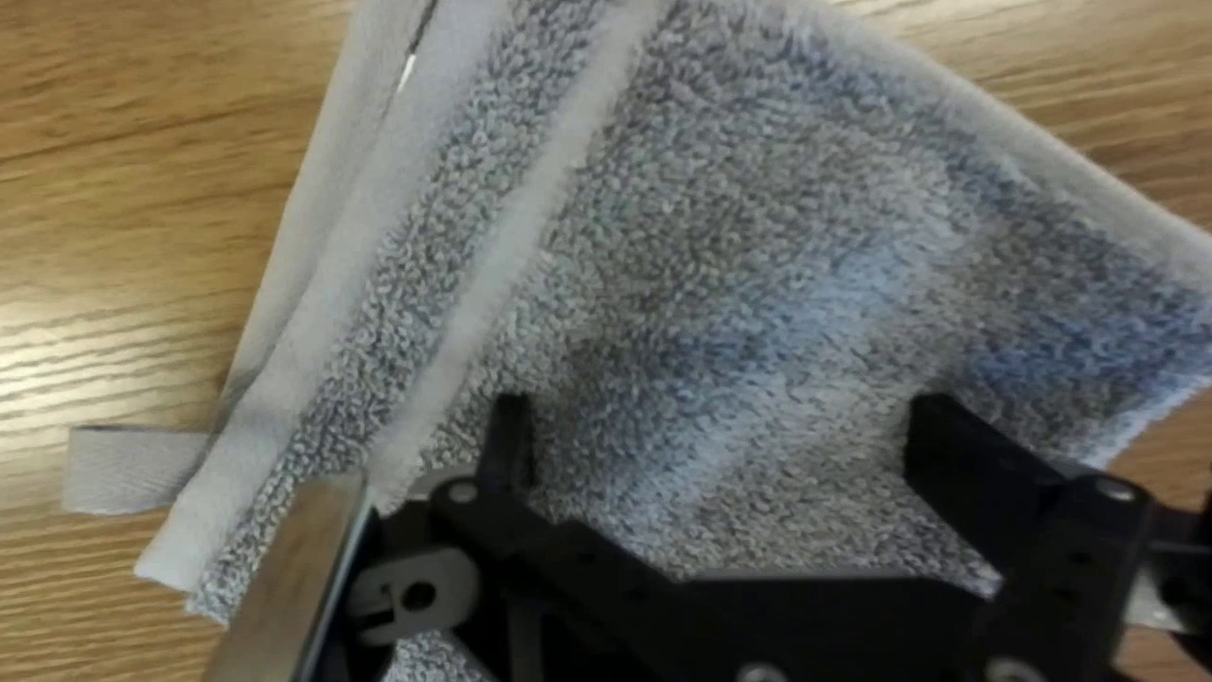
Tell me the distance between the camera and the small tag seen at 136,468. I need it in meters.
Answer:
Approximately 0.171 m
Hey, how wide's the small tag seen at 136,468? I need it in meters.
Answer:
Approximately 0.022 m
